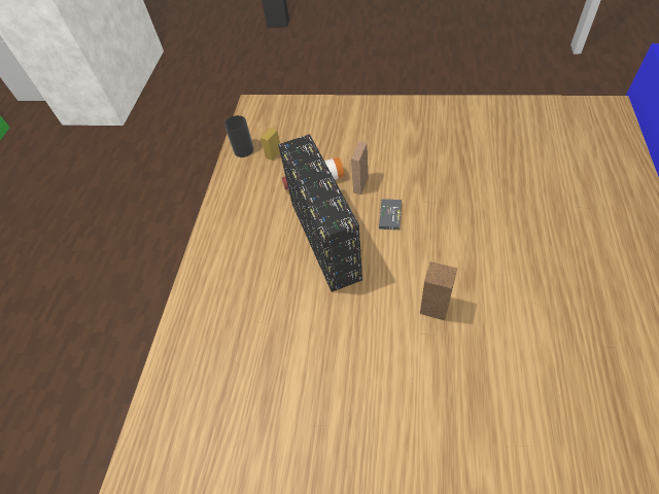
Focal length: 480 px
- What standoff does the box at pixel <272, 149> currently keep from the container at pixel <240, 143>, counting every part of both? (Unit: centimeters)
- 4 centimeters
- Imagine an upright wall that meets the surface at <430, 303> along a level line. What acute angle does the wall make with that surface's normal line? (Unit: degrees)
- 90°
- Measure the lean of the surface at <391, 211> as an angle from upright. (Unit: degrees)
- 90°
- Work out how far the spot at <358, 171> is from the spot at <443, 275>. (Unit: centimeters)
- 32 centimeters
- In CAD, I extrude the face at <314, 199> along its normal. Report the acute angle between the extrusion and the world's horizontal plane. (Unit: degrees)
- 90°
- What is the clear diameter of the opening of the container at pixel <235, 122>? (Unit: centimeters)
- 5 centimeters
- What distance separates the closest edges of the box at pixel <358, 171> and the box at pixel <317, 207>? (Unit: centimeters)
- 7 centimeters
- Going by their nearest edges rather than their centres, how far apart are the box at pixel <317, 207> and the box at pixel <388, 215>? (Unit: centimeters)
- 8 centimeters
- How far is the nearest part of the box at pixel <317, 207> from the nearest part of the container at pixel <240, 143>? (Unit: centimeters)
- 20 centimeters
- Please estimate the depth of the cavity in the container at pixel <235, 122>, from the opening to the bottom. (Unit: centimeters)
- 8 centimeters
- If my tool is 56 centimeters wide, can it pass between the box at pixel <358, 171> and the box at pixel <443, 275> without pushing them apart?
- No
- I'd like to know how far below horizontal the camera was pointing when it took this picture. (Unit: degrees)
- 54°
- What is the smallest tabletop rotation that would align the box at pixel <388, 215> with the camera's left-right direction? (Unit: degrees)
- 82°
